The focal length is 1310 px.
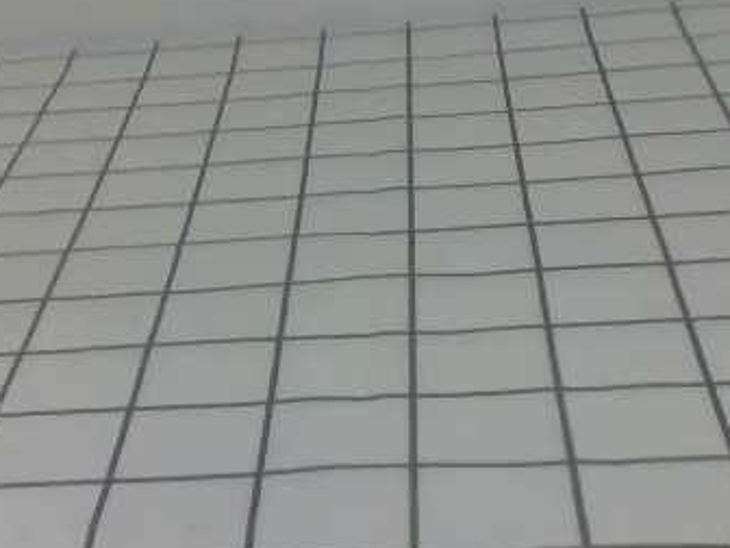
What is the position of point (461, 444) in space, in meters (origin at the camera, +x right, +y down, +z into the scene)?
(0.031, 0.054, 0.412)

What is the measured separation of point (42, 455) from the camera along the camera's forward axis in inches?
16.80

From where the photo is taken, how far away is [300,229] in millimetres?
553

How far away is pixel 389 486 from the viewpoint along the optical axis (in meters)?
0.396

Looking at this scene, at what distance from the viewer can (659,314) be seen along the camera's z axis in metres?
0.469

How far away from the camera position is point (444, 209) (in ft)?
1.820

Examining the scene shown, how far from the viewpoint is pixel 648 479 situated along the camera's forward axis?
0.389 metres

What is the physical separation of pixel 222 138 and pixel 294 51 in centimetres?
11.7

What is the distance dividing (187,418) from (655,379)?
0.155m

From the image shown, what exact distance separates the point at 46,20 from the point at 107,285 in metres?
0.308

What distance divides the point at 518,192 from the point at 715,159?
86mm

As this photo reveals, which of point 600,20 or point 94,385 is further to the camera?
point 600,20

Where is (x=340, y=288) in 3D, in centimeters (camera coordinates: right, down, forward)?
(-1.0, 0.5, 50.5)

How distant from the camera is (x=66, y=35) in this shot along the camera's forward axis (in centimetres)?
78.3

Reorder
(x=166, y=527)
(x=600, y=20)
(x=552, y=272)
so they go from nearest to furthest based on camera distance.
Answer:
(x=166, y=527) < (x=552, y=272) < (x=600, y=20)

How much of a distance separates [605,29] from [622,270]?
26.3 cm

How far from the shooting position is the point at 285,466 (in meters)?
0.409

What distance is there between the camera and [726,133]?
0.594 m

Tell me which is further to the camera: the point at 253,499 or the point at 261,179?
the point at 261,179

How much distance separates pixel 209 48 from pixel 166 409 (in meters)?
0.363

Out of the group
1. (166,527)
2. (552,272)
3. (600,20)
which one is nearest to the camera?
(166,527)

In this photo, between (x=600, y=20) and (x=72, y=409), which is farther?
(x=600, y=20)

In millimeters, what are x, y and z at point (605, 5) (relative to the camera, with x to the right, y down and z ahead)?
(134, -150, 758)
